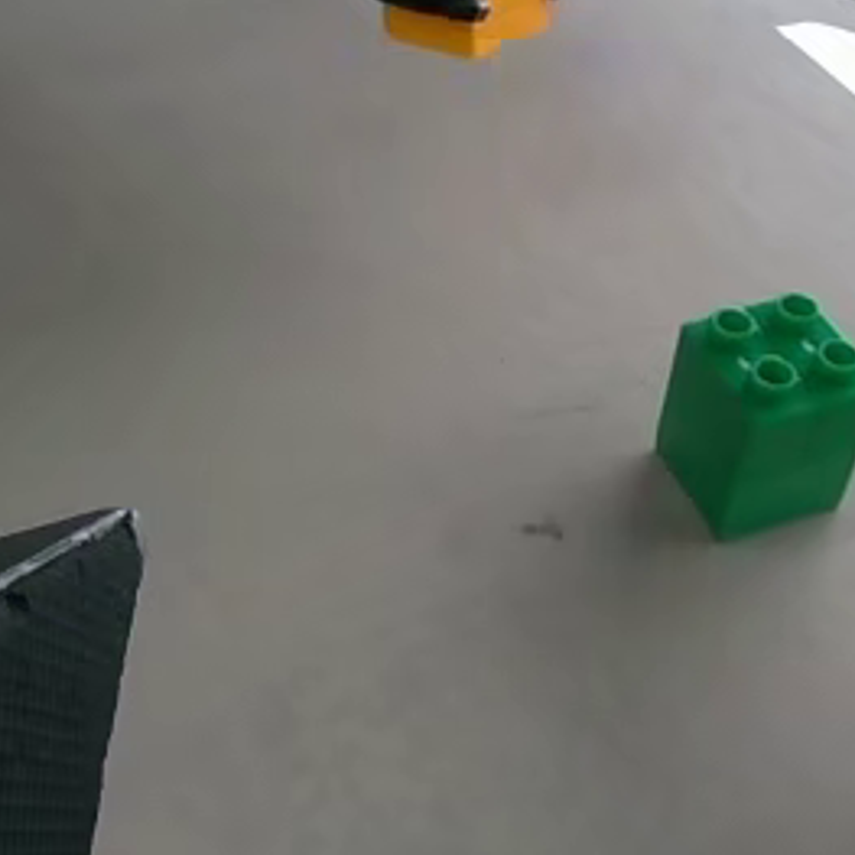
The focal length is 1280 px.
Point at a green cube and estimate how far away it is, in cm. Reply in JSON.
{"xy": [772, 394], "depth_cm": 25.0}
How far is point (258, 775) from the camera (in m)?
0.23
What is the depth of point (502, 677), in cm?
24.5
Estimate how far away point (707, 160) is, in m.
0.37
